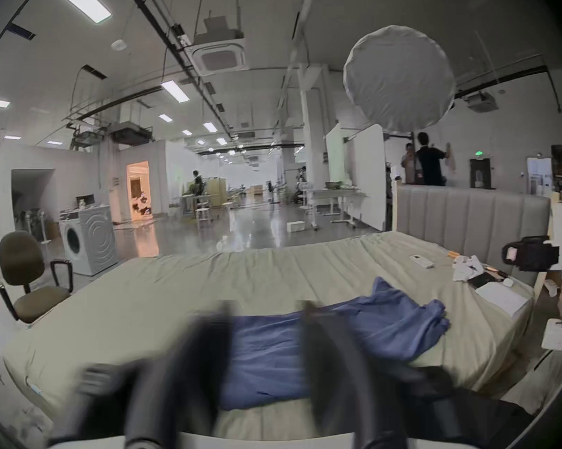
1. Which one is closer up, the point at (163, 190) or the point at (229, 153)?
The point at (163, 190)
2. From the camera's point of view, is the point at (224, 82) or the point at (226, 132) farther away?
The point at (226, 132)
3. 11 feet — is the point at (331, 176) closer than that to the camera? True or false?
False
4. How far off is the point at (172, 117) from whoever took this picture, in feet? A rough figure will do.
21 feet
5. Could you estimate how far the point at (246, 164) is from the camera, in feet? A rough figure will do.
24 feet
6. Say how far the point at (226, 132) is from the point at (229, 153). Report lengths in feet. A rough figure will do.
3 feet
7. Using depth, how far is the point at (331, 176) from the point at (163, 190), in feet? A rough figure will do.
19 feet
8. How far does the point at (224, 82) sit from the point at (172, 117), in feet? A rough figure will do.
8 feet
